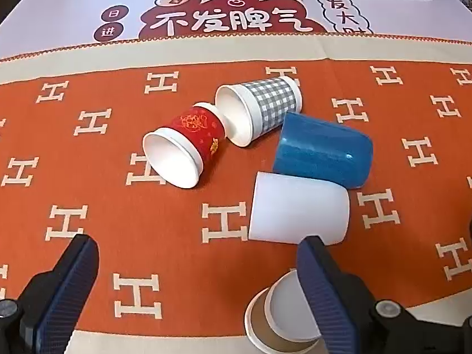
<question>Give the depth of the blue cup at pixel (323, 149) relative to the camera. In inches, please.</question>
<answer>about 13.2 in</answer>
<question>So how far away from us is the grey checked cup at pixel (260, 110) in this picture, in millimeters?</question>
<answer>about 371 mm</answer>
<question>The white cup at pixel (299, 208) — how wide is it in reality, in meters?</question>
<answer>about 0.063 m</answer>
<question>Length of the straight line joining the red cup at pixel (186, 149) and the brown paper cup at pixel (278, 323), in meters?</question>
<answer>about 0.185 m</answer>
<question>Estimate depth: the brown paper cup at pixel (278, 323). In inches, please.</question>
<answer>about 8.4 in</answer>
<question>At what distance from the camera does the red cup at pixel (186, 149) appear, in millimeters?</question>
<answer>about 336 mm</answer>
